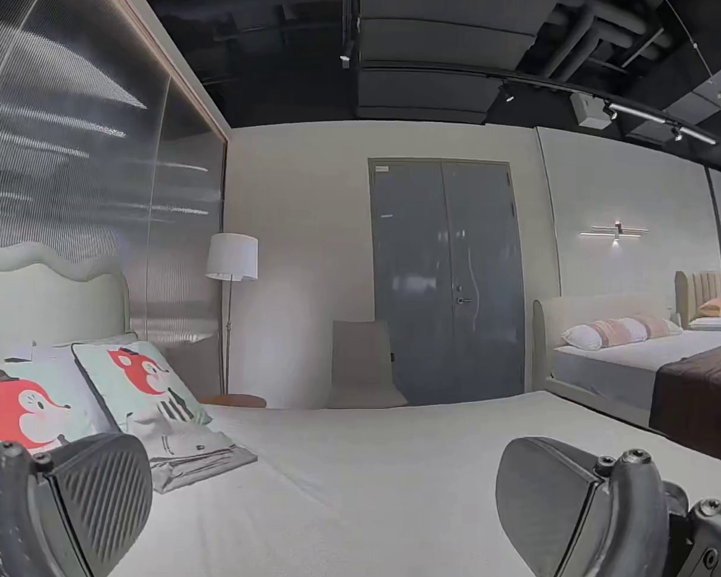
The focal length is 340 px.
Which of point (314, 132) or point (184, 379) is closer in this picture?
point (184, 379)

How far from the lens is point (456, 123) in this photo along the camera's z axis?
3.125 m

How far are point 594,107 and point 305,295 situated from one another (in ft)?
12.960

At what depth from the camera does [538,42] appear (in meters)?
2.780

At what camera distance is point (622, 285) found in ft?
10.085

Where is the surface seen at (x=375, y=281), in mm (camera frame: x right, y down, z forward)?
(135, -60, 2992)

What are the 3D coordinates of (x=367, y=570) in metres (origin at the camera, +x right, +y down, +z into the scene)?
(0.022, 0.447, 0.419)

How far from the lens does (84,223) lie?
113.5 centimetres

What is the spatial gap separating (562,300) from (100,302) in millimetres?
3487

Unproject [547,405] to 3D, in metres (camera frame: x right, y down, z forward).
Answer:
(0.767, 0.473, 1.201)

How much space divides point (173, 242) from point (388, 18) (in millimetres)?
2095

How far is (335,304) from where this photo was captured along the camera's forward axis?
295.1 cm

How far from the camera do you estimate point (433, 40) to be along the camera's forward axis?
198.6cm

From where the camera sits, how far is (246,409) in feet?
4.316

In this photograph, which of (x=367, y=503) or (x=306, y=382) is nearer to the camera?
(x=367, y=503)

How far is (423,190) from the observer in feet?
10.064

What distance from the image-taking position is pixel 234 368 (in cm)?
282.9

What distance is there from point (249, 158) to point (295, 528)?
316.6 cm

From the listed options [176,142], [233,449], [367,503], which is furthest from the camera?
[176,142]

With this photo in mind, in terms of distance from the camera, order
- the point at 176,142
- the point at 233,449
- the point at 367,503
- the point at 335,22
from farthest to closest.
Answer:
1. the point at 335,22
2. the point at 176,142
3. the point at 233,449
4. the point at 367,503

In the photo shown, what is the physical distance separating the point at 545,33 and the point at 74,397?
450.3cm

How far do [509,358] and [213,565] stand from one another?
10.207 feet

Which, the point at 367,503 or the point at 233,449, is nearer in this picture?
the point at 367,503
